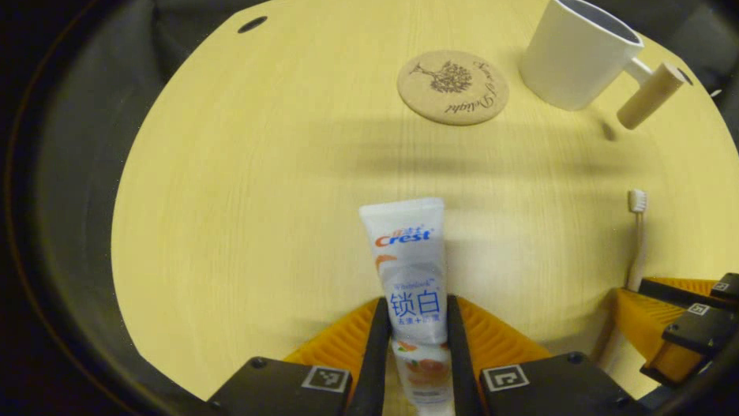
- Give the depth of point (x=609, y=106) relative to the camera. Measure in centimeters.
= 15.6
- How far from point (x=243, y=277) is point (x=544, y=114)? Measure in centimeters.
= 30.9
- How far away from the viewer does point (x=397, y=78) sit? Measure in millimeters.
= 196
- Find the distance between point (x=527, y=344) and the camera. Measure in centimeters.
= 8.3
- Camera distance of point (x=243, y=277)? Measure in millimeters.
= 192
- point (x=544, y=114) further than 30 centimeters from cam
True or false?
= False.
